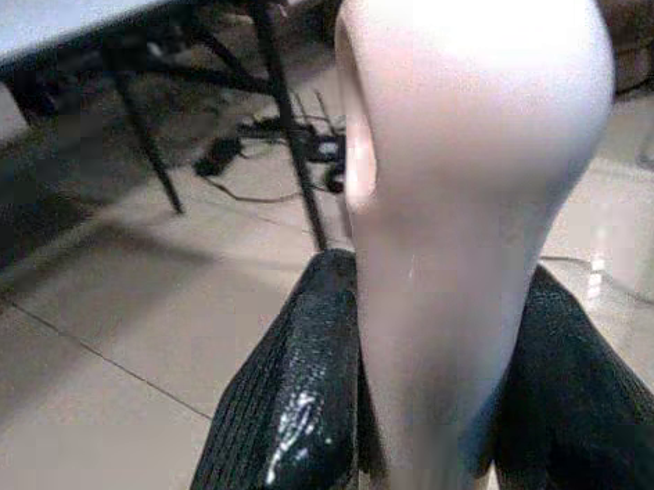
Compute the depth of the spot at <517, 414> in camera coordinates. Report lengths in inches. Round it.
3 inches.
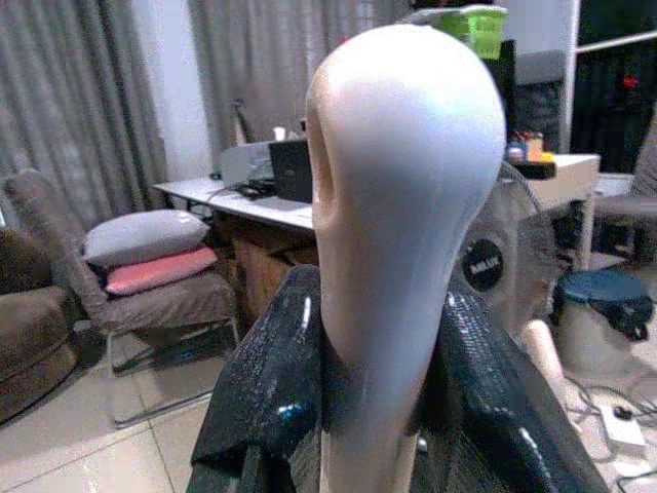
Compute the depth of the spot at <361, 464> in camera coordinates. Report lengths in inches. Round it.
3 inches.
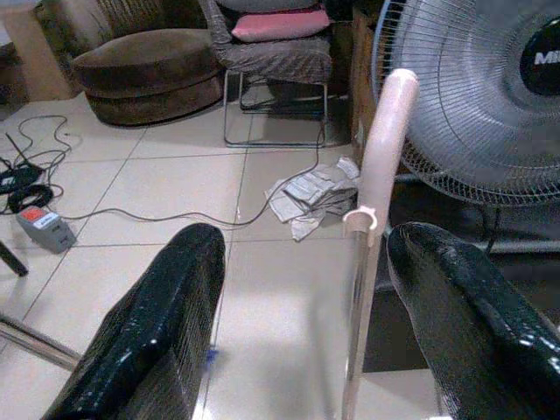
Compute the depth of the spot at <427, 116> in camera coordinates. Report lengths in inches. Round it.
22 inches.
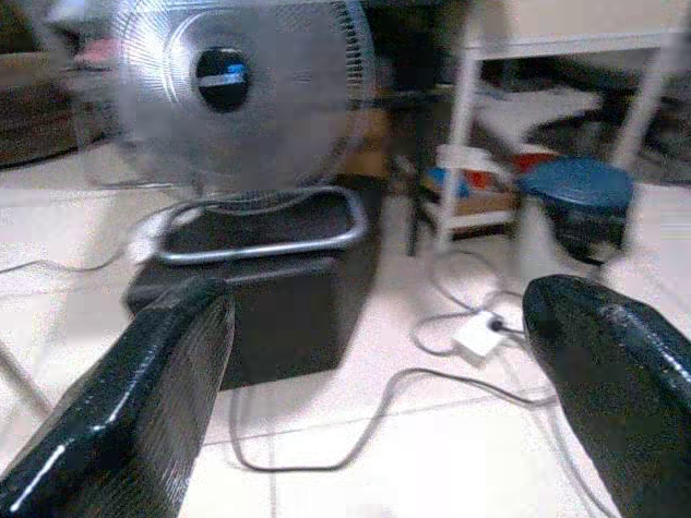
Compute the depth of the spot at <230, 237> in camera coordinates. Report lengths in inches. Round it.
35 inches.
